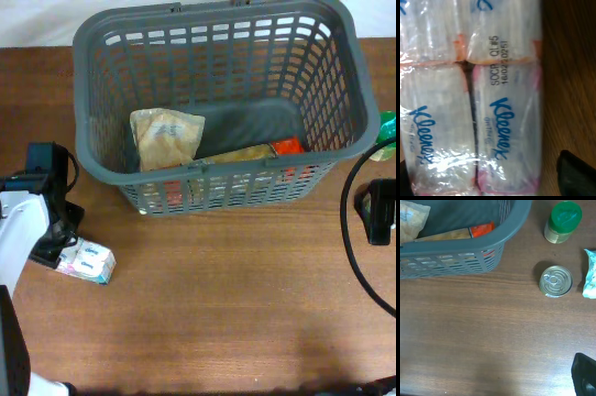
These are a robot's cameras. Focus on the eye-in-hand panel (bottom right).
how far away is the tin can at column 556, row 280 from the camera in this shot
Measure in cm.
42.9 cm
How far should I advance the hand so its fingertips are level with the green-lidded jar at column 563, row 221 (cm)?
35.5 cm
